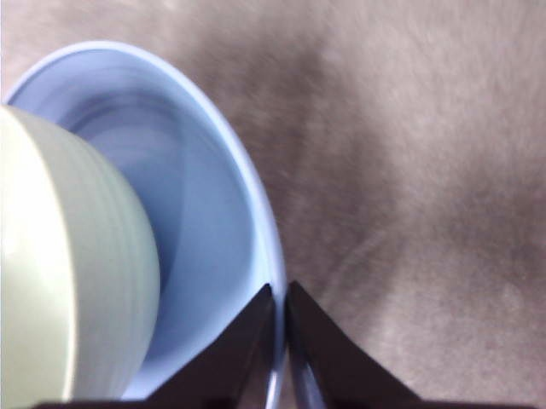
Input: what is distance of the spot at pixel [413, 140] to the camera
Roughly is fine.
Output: 0.16m
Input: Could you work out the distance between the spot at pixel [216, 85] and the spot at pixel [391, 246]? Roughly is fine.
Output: 0.13m
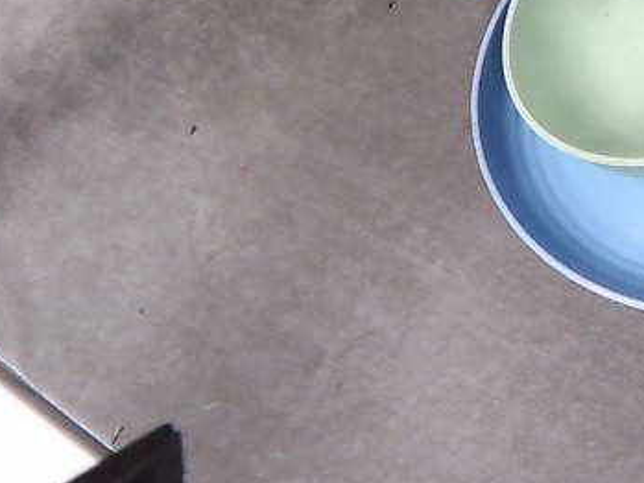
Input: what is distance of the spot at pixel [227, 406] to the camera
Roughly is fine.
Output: 0.38m
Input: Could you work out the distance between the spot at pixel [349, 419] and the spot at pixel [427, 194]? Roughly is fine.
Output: 0.11m
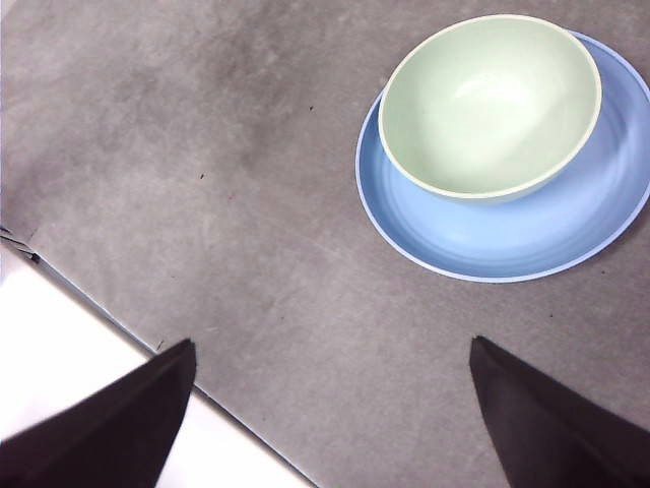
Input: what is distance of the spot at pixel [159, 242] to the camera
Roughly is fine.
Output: 0.43m
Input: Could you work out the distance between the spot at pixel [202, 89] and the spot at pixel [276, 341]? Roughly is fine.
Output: 0.27m
